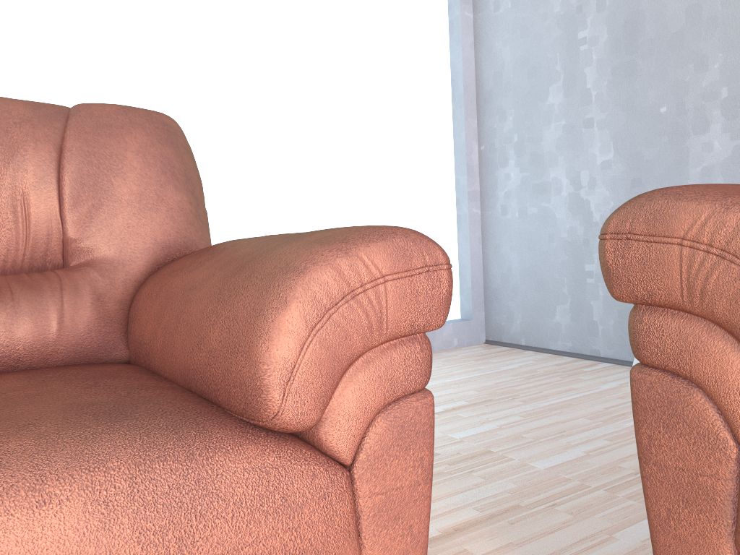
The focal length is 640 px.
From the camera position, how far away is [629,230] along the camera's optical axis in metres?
0.77

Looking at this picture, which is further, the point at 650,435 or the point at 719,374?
the point at 650,435

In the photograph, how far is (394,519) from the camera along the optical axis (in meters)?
0.77

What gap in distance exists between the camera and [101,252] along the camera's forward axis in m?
1.17

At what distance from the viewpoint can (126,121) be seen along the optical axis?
50.9 inches

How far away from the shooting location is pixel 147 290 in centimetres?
114

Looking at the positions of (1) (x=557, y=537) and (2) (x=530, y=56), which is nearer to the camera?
(1) (x=557, y=537)

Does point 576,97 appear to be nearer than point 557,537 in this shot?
No

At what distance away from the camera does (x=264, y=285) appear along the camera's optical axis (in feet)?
2.41

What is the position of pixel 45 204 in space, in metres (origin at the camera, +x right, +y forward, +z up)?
(-0.57, 1.12, 0.13)

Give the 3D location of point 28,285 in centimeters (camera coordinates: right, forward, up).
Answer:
(-56, 105, -1)

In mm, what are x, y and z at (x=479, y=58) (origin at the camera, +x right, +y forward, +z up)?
(586, 3433, 1171)

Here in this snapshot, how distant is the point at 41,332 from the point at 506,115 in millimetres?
2771

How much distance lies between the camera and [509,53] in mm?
3248

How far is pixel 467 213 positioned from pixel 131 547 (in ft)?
9.99

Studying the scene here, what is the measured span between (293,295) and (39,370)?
54 cm

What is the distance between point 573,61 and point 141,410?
9.02ft

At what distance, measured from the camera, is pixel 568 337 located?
3071mm

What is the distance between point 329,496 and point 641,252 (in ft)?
1.51

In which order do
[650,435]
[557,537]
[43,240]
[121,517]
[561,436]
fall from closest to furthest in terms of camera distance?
[121,517] → [650,435] → [43,240] → [557,537] → [561,436]

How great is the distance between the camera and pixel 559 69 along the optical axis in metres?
3.00

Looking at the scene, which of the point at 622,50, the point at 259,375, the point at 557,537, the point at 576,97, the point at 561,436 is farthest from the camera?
the point at 576,97

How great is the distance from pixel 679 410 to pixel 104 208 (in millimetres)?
993
